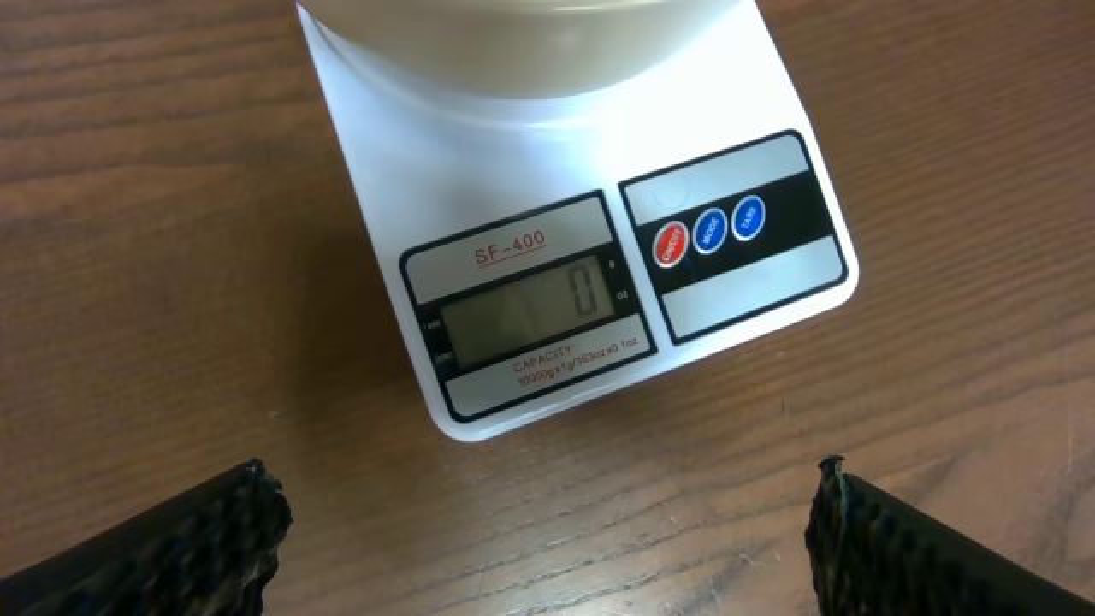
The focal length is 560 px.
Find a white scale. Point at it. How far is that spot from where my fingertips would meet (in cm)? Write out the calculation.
Where the fingertips would meet: at (546, 505), depth ≈ 9.5 cm
White scale: at (606, 225), depth ≈ 17.5 cm
Ahead = object depth − fingertip depth = 17.5 − 9.5 = 8.0 cm
Right of the fingertips ≈ 1.8 cm
Down from the fingertips ≈ -6.0 cm
Distance = √(ahead² + right² + down²) = √(8.0² + 1.8² + (-6.0)²) = 10.2 cm
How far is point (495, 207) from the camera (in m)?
0.171
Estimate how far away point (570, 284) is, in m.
0.173
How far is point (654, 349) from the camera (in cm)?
17.7
